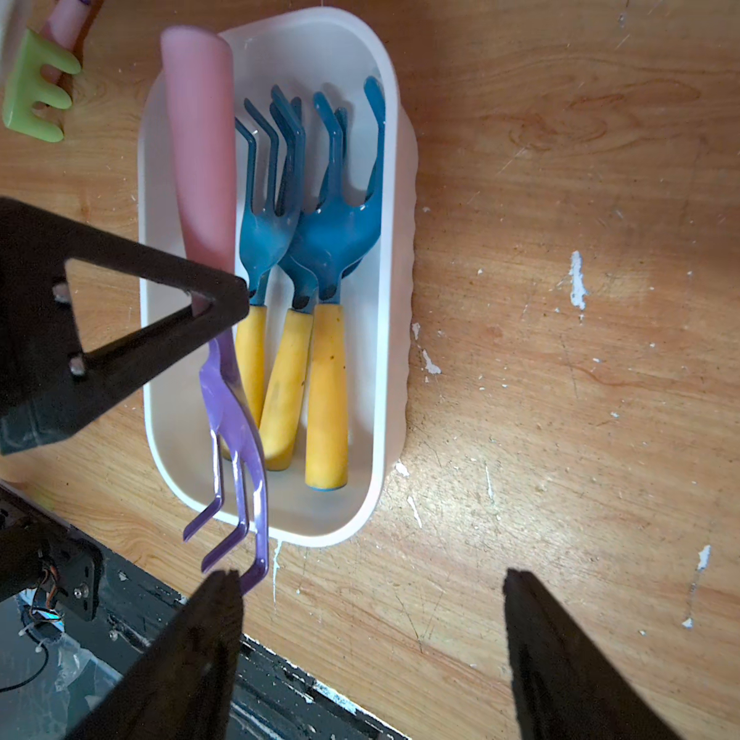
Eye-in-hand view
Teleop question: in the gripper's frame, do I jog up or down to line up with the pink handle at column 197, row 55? up
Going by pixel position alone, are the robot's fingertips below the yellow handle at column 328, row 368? yes
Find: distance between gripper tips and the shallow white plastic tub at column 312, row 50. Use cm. 23cm
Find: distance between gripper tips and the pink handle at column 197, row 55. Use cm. 18cm
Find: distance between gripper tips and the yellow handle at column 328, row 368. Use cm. 16cm
